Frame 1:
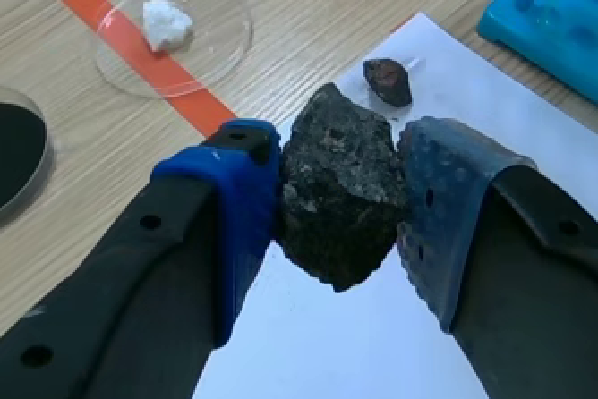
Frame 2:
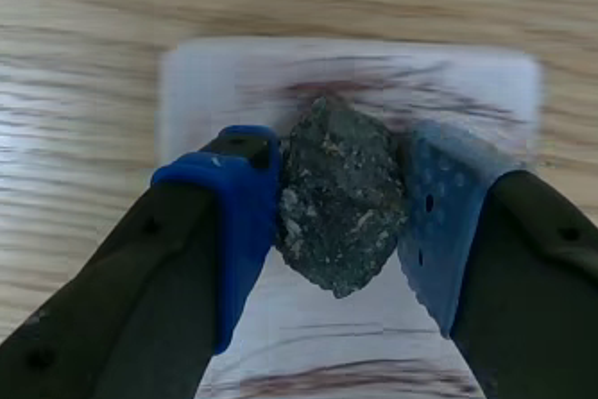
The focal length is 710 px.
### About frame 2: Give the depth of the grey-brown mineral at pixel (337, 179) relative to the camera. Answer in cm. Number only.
12.9

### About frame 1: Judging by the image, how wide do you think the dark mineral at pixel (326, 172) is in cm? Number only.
2.3

